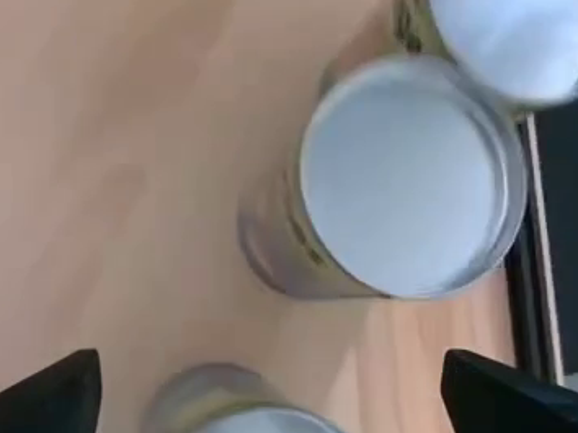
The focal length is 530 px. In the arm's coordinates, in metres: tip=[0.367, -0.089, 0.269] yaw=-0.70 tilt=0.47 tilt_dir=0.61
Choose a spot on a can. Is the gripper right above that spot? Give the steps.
Can: pixel (384, 218)
Where the gripper would land: (194, 341)
Gap right in the image ~ 0.039 m
Gap up in the image ~ 0.041 m
Image right, in the arm's axes = (cos(yaw), sin(yaw)) = (cos(-0.70), sin(-0.70)) = (0.765, -0.644)
Image up, in the arm's axes = (-sin(yaw), cos(yaw)) = (0.644, 0.765)
Move = gap right * image right + gap up * image up = 0.039 * (0.765, -0.644) + 0.041 * (0.644, 0.765) = (0.056, 0.006) m
Goal = tip + move = (0.367, -0.089) + (0.056, 0.006) = (0.423, -0.083) m
Distance to move = sqrt(0.056**2 + 0.006**2) = 0.056 m
Lined up (within 0.02 m)? 0.056 >= 0.02, so no
